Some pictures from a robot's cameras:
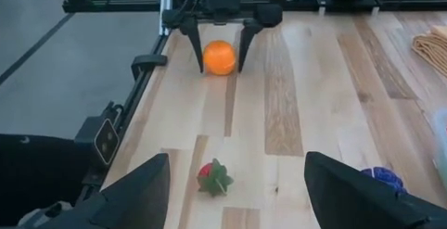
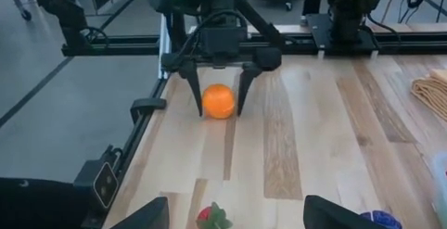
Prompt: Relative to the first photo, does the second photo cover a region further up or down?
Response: up

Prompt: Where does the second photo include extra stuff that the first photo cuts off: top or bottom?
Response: top

